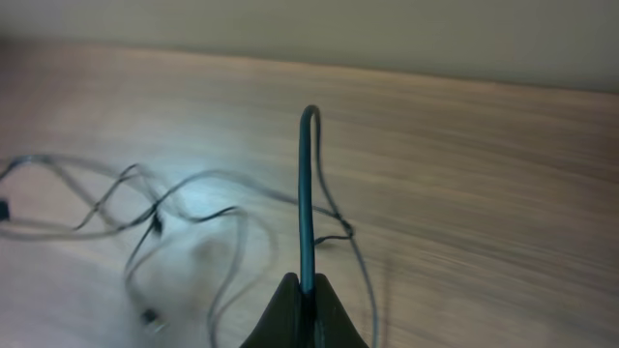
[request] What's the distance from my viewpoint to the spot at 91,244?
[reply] Approximately 44.2 cm
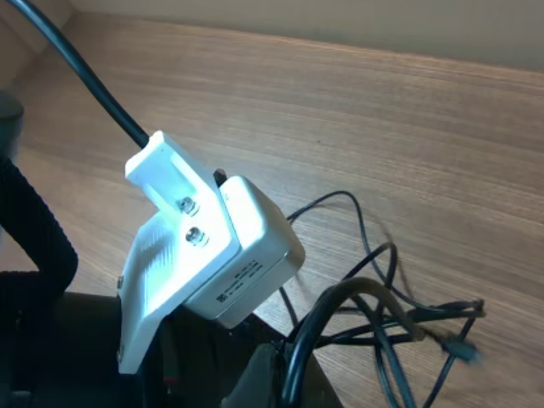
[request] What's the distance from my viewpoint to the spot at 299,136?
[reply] Approximately 48.5 cm
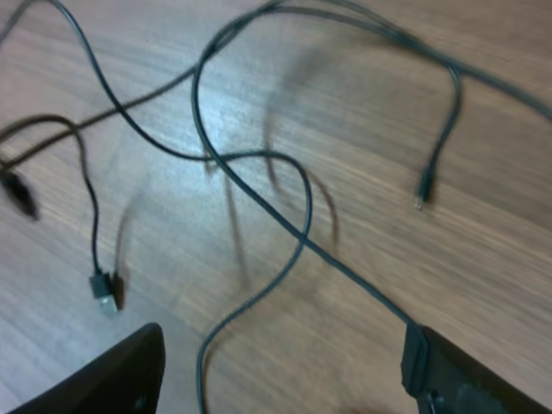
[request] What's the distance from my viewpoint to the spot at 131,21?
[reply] Approximately 31.1 cm
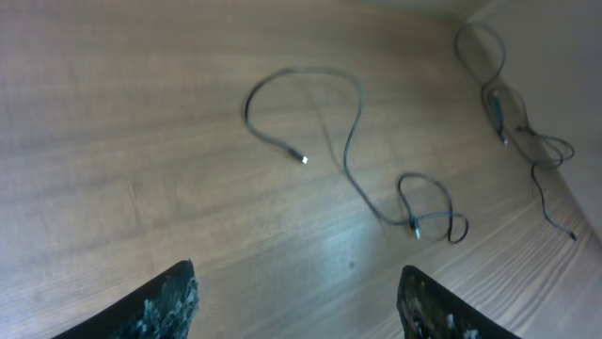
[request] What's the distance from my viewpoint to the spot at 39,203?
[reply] Approximately 24.1 cm
